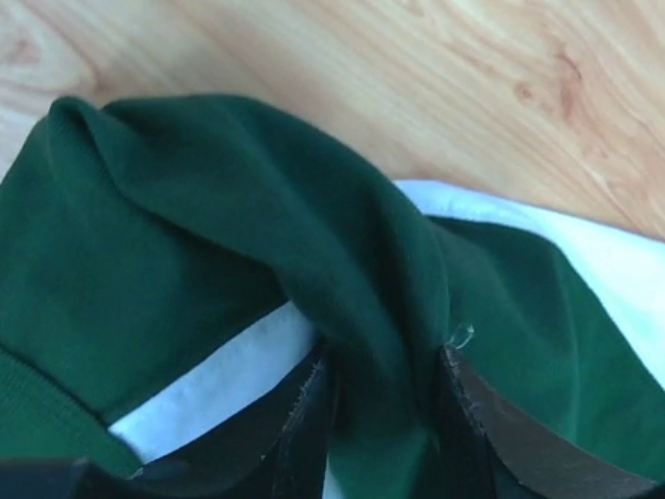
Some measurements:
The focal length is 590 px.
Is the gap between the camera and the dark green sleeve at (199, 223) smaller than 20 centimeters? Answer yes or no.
Yes.

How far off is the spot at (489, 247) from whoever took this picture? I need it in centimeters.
18.6 centimeters.

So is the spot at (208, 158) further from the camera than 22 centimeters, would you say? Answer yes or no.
No.

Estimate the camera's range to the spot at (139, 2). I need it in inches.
6.5 inches.

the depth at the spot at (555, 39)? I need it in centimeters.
20.9 centimeters.

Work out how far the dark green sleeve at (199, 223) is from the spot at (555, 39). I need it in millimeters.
151 millimeters.

